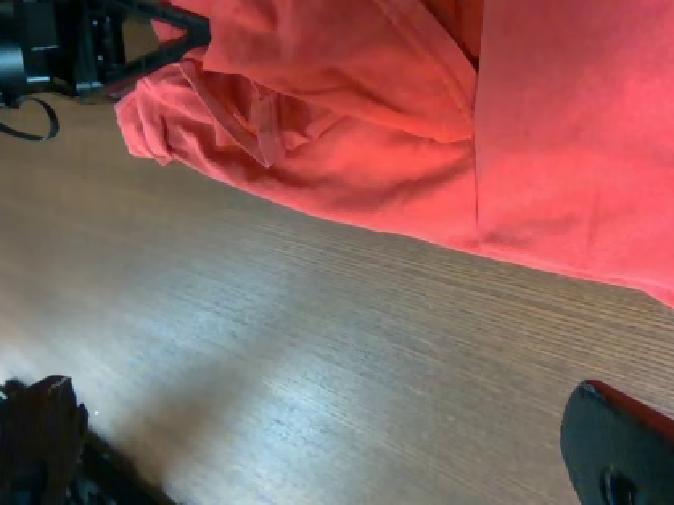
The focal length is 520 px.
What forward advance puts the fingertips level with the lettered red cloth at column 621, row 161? 0.118 m
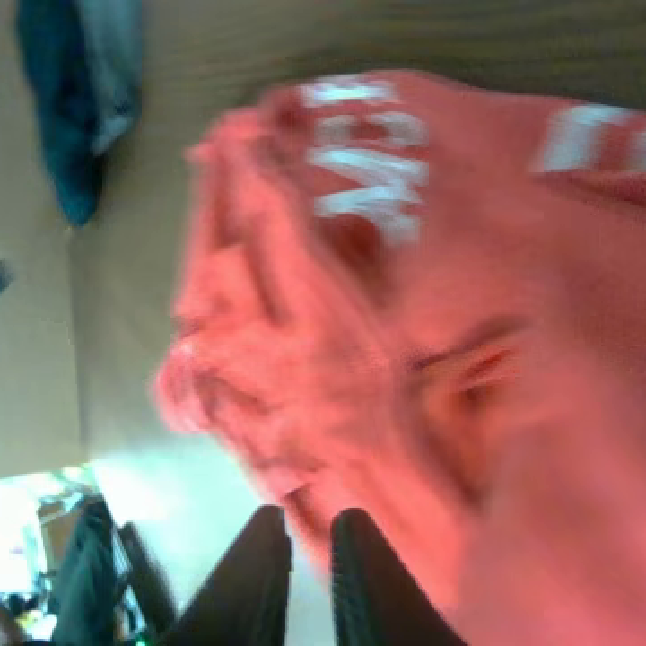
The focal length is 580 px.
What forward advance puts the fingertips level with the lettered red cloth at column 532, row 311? 0.060 m
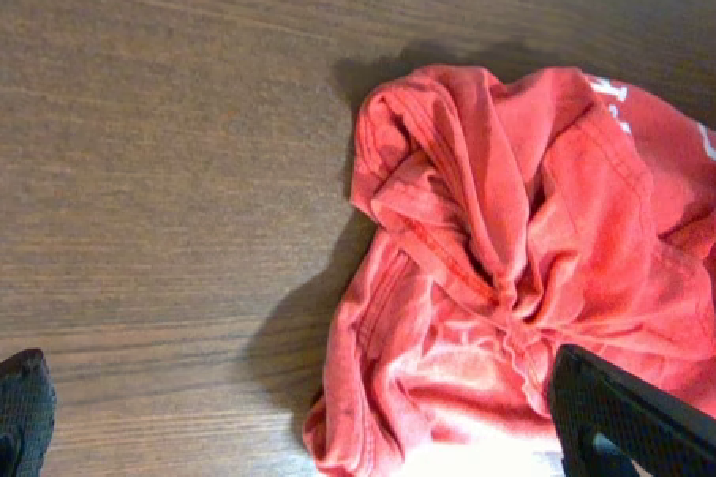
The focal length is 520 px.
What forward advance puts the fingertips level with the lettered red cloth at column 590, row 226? 0.177 m
